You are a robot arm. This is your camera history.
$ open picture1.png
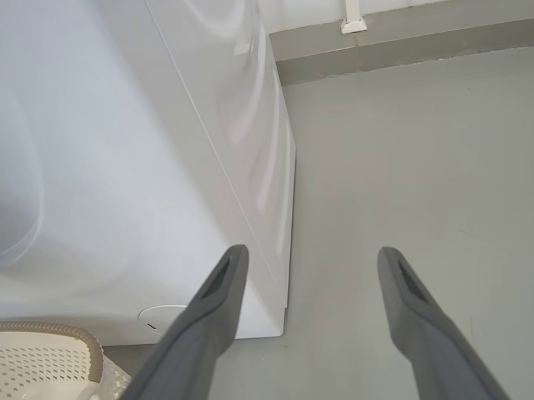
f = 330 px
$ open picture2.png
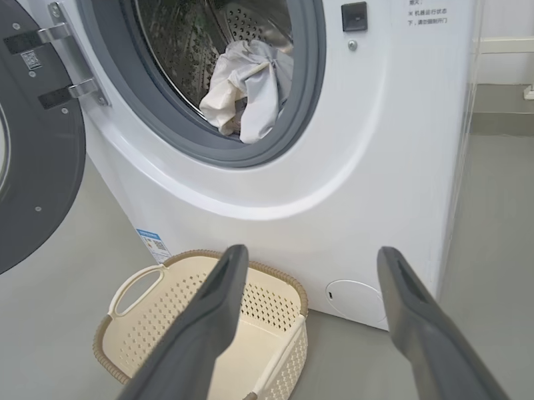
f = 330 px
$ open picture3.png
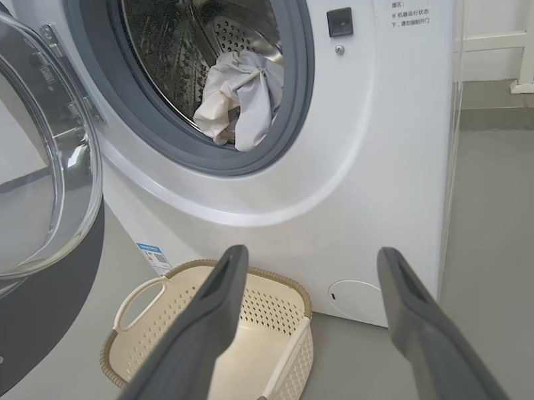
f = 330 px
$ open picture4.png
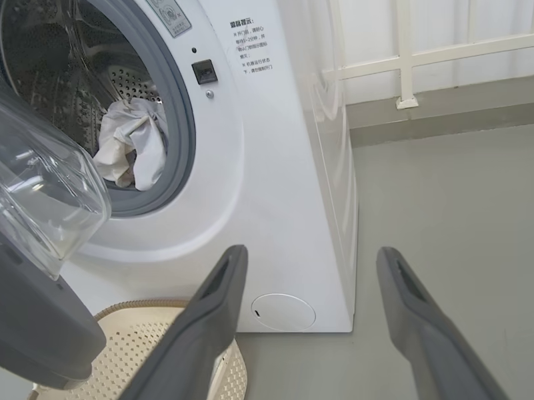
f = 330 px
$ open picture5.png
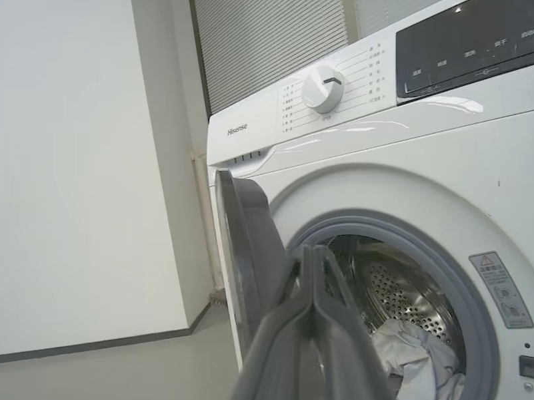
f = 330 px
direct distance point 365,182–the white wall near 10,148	160.5 centimeters.
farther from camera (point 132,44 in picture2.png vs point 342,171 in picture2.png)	Point 132,44 in picture2.png.
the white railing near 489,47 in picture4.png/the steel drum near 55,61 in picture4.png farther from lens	The white railing.
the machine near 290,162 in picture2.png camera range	39.0 centimeters.
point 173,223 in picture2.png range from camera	57.8 centimeters.
